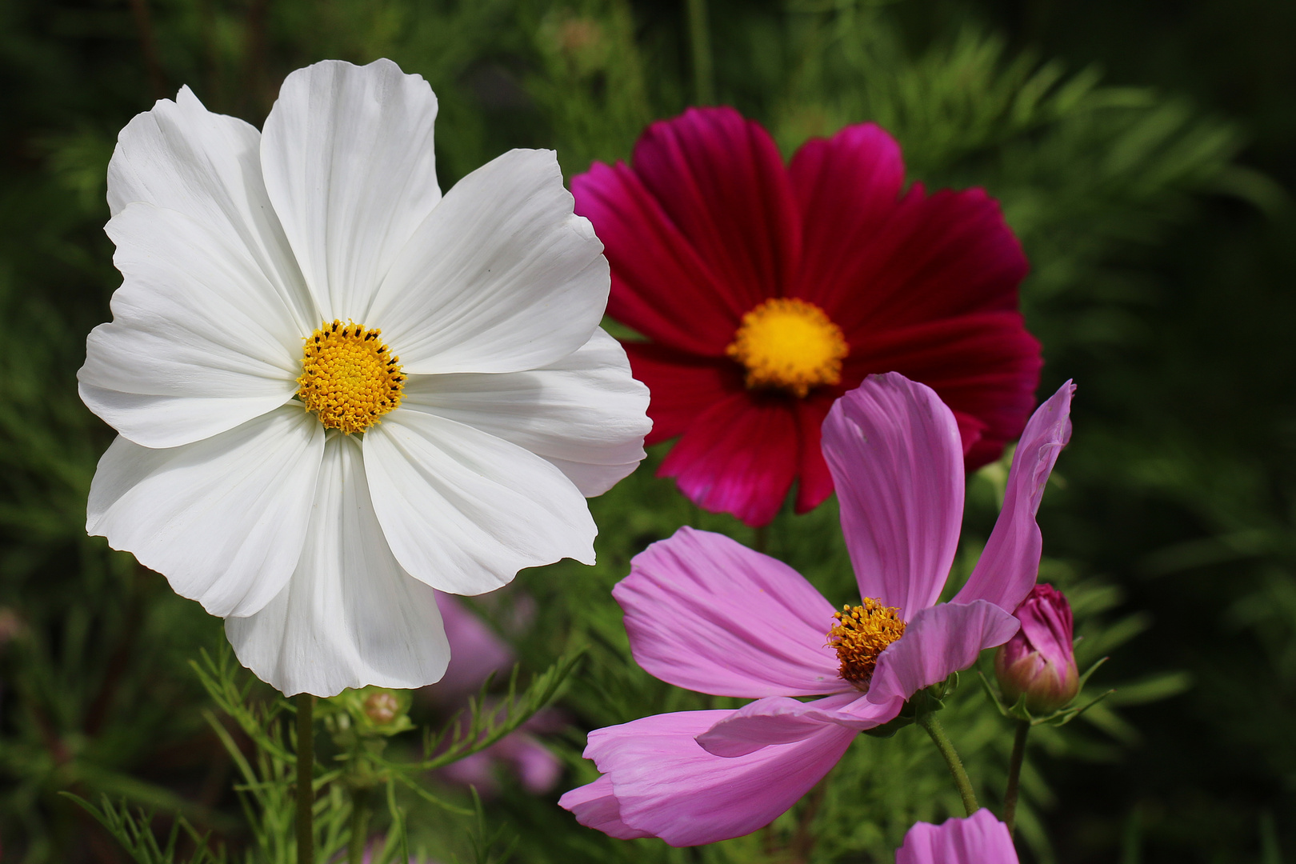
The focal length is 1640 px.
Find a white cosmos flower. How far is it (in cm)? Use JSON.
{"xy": [349, 376], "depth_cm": 19.8}
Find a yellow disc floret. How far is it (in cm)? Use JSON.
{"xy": [790, 346], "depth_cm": 24.2}
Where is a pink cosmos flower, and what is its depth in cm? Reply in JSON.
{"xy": [788, 622], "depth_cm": 20.9}
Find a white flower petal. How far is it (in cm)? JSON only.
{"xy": [349, 174], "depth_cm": 20.0}
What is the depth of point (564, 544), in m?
0.190
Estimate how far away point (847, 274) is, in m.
0.249
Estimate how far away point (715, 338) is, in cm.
25.1
